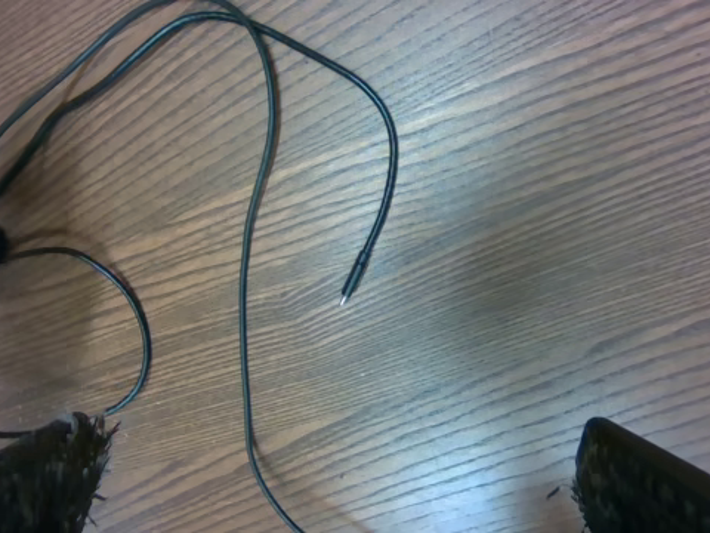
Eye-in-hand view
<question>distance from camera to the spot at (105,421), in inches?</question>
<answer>Approx. 14.5 inches.</answer>
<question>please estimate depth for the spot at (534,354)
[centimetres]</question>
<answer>Approx. 29.1 centimetres.</answer>
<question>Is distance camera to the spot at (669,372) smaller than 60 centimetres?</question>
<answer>Yes.</answer>
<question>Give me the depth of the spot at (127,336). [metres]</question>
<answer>Approx. 0.349 metres.</answer>
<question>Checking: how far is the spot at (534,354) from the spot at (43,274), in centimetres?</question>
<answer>Approx. 35.1 centimetres.</answer>
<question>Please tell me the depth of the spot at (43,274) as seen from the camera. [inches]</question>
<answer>Approx. 13.9 inches.</answer>
